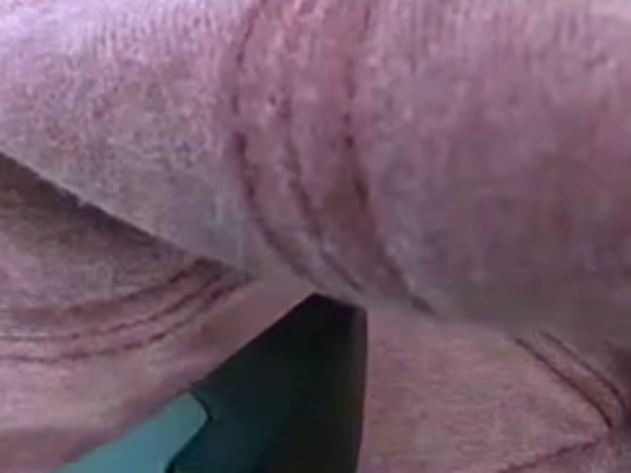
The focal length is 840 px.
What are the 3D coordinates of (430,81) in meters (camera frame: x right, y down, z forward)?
(0.010, -0.014, 0.073)

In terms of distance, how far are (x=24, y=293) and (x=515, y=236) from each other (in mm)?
66

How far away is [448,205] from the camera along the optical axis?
2.87 inches

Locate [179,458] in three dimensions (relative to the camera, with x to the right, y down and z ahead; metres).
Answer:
(-0.010, 0.016, 0.065)

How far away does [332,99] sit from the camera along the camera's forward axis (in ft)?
0.254

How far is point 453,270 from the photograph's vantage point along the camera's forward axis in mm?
75

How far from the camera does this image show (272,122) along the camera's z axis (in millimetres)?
80

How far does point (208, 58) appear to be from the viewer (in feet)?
0.273

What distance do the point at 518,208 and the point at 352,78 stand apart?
0.063 feet

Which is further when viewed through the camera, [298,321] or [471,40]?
[298,321]

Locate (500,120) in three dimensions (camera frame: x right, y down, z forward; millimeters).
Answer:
(16, -10, 70)

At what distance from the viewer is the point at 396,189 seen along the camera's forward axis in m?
0.075

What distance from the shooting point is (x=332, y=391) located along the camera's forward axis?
0.271 ft

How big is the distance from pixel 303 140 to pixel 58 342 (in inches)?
2.04

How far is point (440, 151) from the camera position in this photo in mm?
73

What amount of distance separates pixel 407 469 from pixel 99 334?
0.048 metres

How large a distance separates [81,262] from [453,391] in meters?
0.055

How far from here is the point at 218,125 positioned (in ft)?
0.271

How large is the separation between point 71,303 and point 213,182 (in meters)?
0.037
